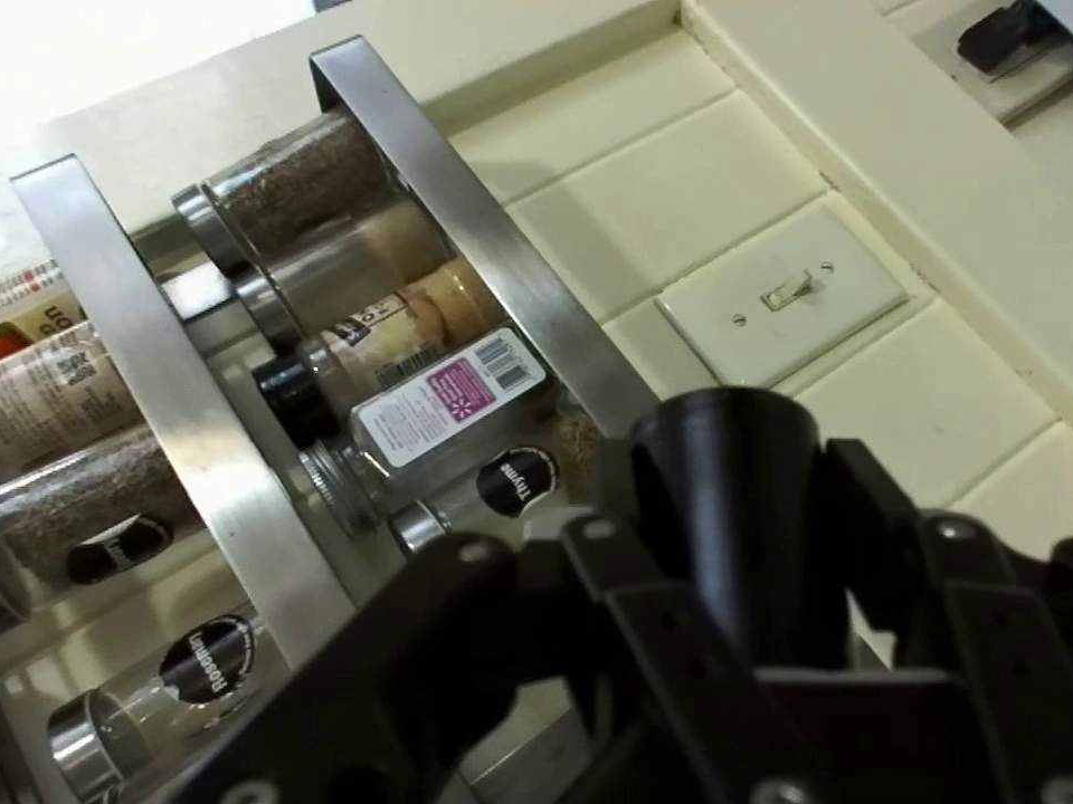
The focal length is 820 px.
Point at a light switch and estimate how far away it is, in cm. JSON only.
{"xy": [782, 296], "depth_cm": 41.0}
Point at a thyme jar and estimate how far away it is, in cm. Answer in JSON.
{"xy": [519, 480], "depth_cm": 30.3}
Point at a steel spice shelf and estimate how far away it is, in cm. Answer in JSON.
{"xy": [485, 239], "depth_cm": 31.1}
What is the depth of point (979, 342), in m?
0.415
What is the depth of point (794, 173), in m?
0.451
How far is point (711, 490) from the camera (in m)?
0.150
